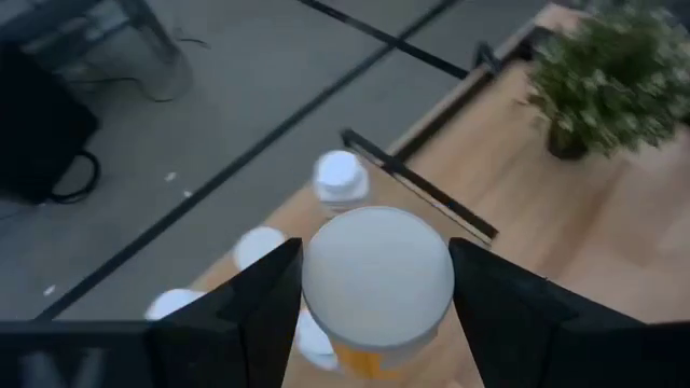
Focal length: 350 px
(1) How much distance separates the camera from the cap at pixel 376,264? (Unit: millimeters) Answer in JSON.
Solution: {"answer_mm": 102}
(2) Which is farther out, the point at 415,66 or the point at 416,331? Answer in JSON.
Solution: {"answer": "point at 415,66"}
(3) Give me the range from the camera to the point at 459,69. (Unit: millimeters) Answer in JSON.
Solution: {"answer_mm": 1903}
